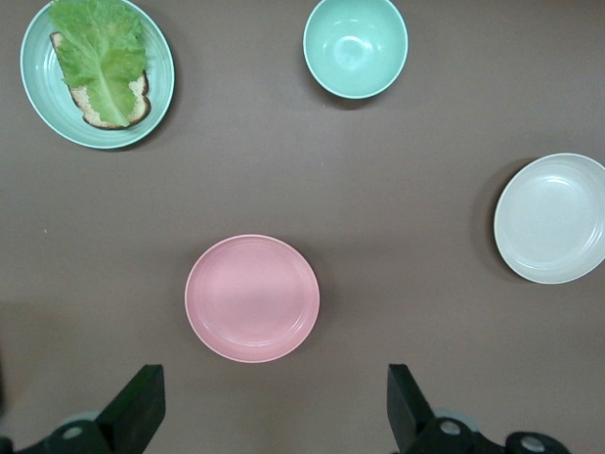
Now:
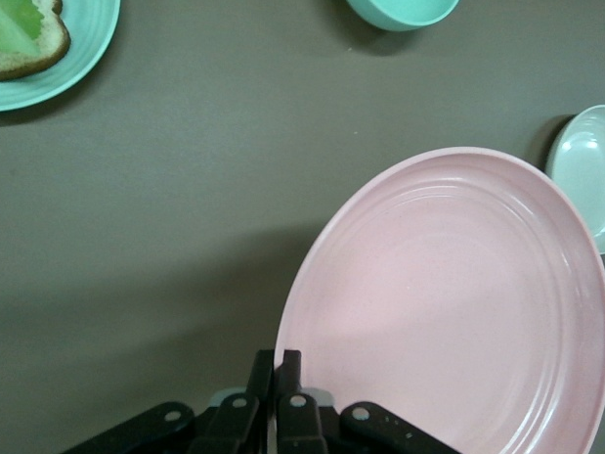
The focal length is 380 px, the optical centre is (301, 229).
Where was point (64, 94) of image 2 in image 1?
[146, 135]
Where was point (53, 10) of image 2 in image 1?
[142, 94]
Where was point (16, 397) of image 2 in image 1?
[113, 290]
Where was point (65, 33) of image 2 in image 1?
[147, 105]
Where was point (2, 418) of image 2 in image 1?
[108, 298]
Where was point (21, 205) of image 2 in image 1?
[122, 193]
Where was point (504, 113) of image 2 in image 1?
[463, 153]
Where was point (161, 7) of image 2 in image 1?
[200, 84]
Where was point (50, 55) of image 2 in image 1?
[138, 117]
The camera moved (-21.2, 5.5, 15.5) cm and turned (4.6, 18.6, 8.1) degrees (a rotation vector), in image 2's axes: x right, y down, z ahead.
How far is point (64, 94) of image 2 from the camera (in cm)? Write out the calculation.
In image 1: (146, 135)
Lens distortion: small
With the camera's turn undone = (146, 135) rotated by (-4.6, -18.6, -8.1) degrees = (-35, 187)
Parallax in x = -35 - 64 = -99 px
Pixels from centre = -35 - 301 = -336 px
Depth = (focal length × move right - pixels from centre × move ahead) / parallax = (380 × (-21.2) - (-336) × 15.5) / (-99) = (-8056 - (-5208)) / (-99) = -2848 / (-99) = 28.8 cm
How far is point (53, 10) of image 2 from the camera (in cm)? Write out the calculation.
In image 1: (142, 94)
Lens distortion: small
With the camera's turn undone = (142, 94) rotated by (-4.6, -18.6, -8.1) degrees = (-46, 139)
Parallax in y = 139 - 10 = 129 px
Pixels from centre = 139 - 229 = -90 px
Depth = (focal length × move down - pixels from centre × move ahead) / parallax = (380 × 5.5 - (-90) × 15.5) / 129 = (2090 - (-1395)) / 129 = 3485 / 129 = 27.0 cm
